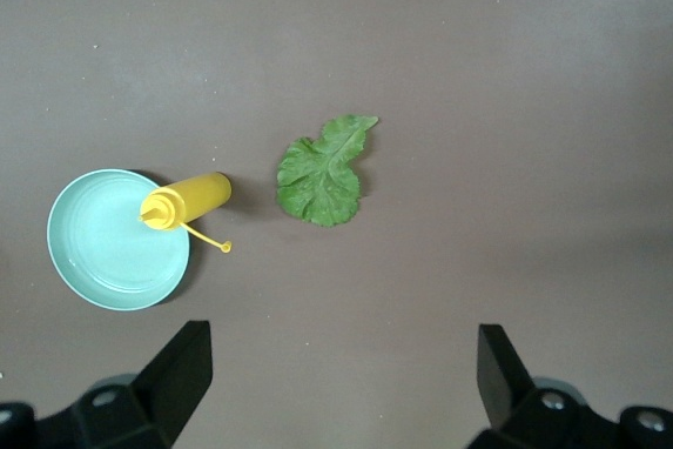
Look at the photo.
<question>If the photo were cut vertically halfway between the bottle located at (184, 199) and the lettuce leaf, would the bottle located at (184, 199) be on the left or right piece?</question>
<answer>left</answer>
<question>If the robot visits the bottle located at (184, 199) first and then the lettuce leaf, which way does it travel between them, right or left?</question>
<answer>right</answer>
